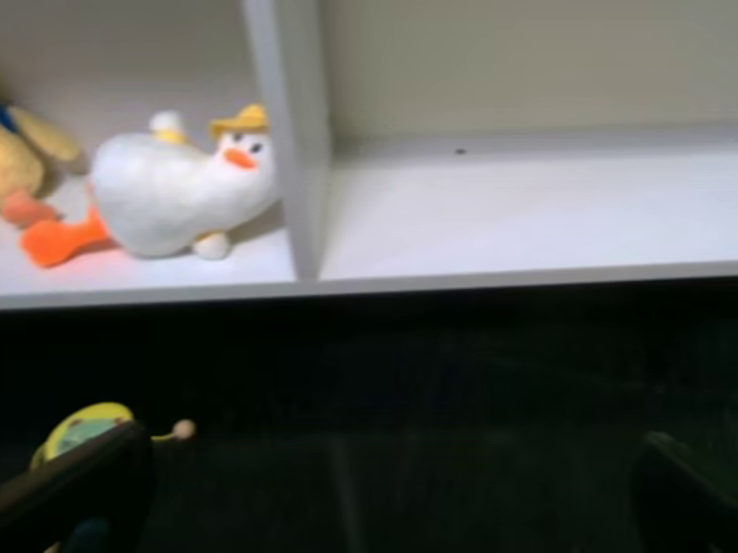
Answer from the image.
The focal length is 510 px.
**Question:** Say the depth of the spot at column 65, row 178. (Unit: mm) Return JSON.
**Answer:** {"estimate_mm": 413}

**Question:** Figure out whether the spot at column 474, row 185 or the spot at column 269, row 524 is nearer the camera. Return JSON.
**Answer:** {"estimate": "spot at column 269, row 524"}

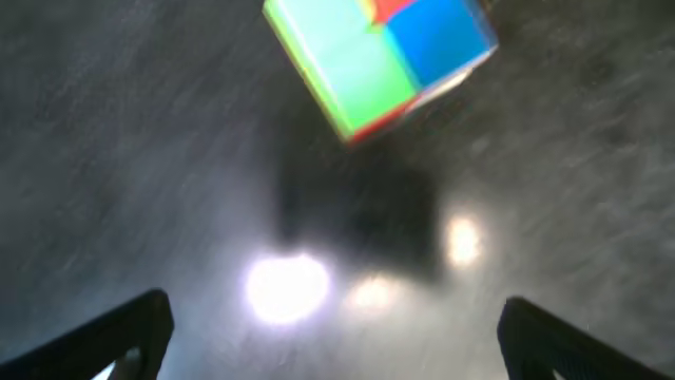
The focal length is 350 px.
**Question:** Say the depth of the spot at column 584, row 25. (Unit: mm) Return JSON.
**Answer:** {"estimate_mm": 142}

